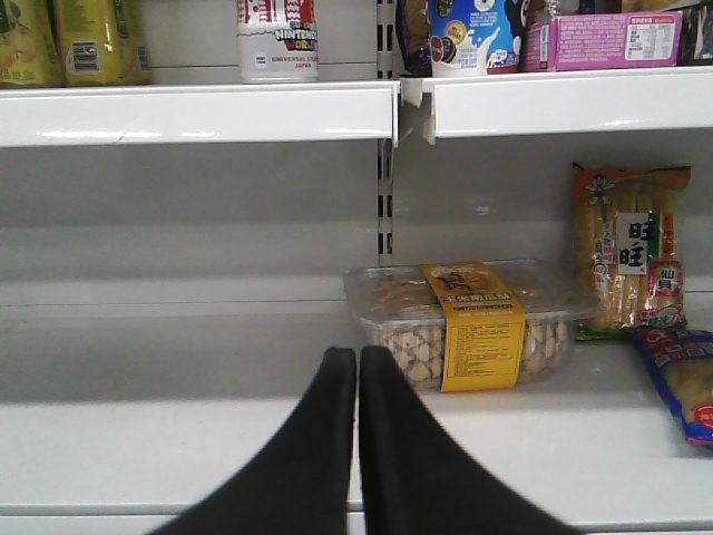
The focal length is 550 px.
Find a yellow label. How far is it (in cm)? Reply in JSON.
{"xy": [484, 312], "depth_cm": 49.8}
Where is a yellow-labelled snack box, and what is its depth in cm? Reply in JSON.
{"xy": [394, 303], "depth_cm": 53.7}
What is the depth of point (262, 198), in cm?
68.4
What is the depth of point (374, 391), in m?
0.095
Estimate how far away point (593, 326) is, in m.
0.626
